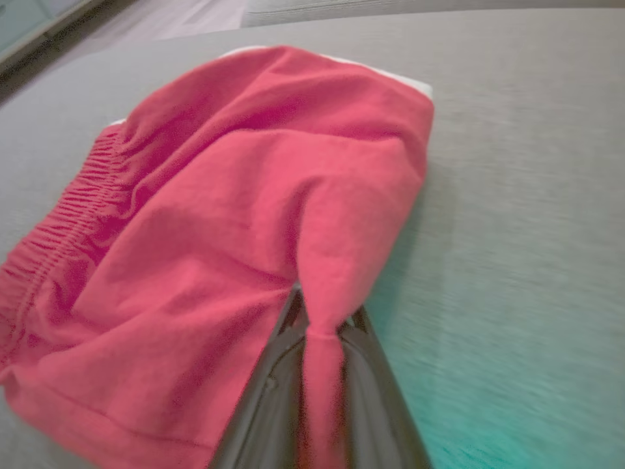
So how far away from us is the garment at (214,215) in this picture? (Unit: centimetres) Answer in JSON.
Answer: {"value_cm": 11.0}
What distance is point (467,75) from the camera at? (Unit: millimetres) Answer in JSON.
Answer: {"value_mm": 196}
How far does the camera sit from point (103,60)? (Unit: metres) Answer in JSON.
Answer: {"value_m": 0.414}
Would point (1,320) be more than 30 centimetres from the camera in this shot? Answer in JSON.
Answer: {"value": false}
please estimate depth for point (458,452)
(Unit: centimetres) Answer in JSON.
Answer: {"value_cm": 9.0}
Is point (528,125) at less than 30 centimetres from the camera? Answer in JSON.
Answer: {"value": true}
